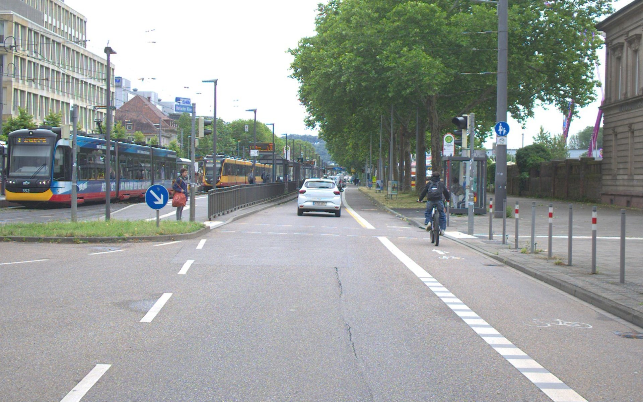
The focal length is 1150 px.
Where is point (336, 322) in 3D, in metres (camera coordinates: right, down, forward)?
(0.20, 1.41, 12.93)

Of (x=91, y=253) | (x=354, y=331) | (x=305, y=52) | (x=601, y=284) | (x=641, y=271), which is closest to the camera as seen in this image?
(x=354, y=331)

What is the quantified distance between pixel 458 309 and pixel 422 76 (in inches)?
1774

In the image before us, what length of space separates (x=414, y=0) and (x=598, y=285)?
46616 millimetres

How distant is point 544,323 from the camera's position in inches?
529

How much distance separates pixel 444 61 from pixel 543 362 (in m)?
48.9

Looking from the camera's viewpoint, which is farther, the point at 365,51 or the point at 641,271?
the point at 365,51

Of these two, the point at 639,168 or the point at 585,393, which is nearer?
the point at 585,393

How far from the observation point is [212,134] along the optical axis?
33207mm

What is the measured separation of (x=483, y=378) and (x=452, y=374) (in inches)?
10.4

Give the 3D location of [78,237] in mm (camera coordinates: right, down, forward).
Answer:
(-5232, 878, 24902)

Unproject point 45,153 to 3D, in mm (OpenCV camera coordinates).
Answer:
(-11718, -1826, 49058)

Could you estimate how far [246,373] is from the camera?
9279 mm

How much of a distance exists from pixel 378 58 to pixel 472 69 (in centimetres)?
543

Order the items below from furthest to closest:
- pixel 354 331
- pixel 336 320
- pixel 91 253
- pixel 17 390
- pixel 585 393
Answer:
pixel 91 253 → pixel 336 320 → pixel 354 331 → pixel 585 393 → pixel 17 390

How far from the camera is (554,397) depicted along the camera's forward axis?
8.63m

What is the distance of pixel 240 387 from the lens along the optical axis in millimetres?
8692

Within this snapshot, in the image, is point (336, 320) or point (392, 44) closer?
point (336, 320)

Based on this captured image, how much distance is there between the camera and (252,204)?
47394 millimetres

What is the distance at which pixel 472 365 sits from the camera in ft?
33.0

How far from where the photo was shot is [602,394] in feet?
29.1

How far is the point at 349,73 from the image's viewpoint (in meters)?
62.1

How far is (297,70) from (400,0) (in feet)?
37.4
